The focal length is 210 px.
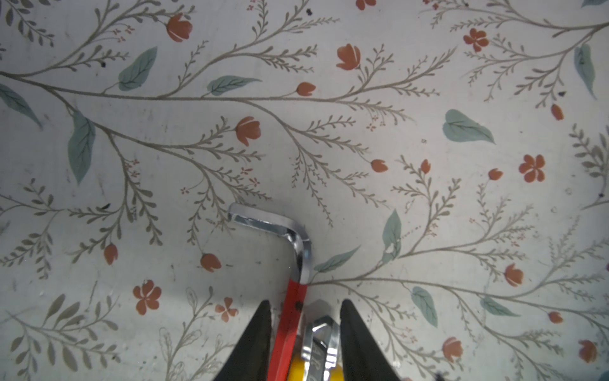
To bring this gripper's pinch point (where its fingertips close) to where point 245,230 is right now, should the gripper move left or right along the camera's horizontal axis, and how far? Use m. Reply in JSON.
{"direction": "left", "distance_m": 0.034}

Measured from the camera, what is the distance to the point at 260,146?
12.7 centimetres

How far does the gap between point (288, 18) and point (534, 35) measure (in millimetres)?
155

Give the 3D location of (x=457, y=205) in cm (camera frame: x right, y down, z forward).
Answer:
(9.0, 0.8, 12.6)

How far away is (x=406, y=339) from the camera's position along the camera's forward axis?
120mm

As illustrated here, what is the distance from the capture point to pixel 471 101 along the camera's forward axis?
0.130m

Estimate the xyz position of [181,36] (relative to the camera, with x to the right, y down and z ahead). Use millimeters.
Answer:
(-76, -89, 131)

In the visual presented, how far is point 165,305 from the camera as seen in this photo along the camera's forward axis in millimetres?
120

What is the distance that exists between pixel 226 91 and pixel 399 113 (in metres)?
0.105

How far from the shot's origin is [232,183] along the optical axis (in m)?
0.125

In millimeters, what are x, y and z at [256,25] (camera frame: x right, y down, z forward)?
(-30, -96, 132)

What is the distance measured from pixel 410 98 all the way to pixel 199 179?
134 mm

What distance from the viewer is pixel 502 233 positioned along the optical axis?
0.409 ft

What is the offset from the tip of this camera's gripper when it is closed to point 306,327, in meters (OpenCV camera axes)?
(0.002, 0.020, 0.024)

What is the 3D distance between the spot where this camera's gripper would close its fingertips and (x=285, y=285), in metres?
0.029

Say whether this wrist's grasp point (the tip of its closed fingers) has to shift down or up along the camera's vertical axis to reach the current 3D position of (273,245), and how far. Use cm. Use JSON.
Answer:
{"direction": "up", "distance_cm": 2.2}

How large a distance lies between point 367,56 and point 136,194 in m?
0.158

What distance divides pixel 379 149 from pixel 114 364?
0.615 ft

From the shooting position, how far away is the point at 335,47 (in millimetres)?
132

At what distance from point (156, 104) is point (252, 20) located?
7.6 centimetres

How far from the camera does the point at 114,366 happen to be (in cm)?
11.7

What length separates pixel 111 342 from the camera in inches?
4.66
